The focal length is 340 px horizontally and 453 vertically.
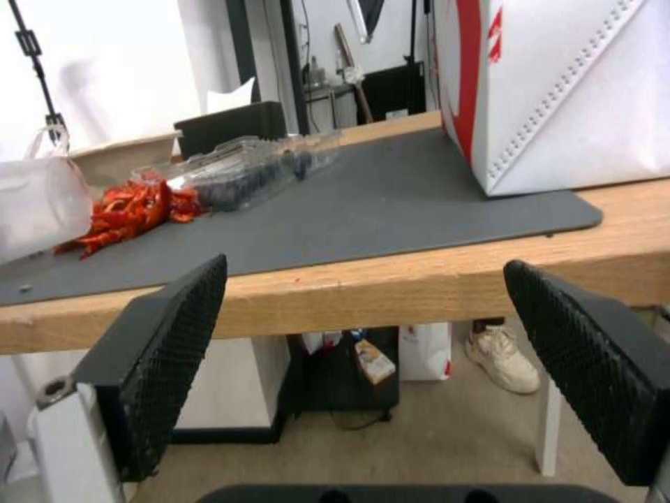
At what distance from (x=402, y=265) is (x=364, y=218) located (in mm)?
78

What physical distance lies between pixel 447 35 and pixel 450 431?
955mm

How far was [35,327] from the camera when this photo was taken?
241 millimetres

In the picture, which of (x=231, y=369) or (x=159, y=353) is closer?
(x=159, y=353)

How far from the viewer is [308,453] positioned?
42.40 inches

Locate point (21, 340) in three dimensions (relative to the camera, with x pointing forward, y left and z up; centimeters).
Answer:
(24.7, 23.2, -4.9)

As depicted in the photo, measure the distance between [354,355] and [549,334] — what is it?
1.216 meters

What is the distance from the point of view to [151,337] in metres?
0.082

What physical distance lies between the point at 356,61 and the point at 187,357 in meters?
2.798

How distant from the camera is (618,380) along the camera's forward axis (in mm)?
72

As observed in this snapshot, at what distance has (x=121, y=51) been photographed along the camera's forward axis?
0.851 metres

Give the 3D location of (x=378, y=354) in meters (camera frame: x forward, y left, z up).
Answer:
(1.234, -0.149, -0.279)

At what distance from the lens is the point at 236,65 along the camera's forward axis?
3.142 ft

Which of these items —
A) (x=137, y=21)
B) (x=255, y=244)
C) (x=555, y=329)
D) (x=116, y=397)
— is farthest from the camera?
(x=137, y=21)

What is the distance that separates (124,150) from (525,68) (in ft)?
1.807

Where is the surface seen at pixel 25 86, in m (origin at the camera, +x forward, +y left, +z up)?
(0.929, 0.865, 0.345)

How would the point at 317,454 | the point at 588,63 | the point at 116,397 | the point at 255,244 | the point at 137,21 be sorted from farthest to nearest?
the point at 317,454, the point at 137,21, the point at 255,244, the point at 588,63, the point at 116,397

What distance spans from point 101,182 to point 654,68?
0.641 m

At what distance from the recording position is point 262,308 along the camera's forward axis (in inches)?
7.76

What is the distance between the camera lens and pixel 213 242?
28.8 centimetres

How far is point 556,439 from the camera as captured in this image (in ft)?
2.764

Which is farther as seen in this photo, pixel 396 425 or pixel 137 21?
pixel 396 425

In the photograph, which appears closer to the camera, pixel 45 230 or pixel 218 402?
pixel 45 230
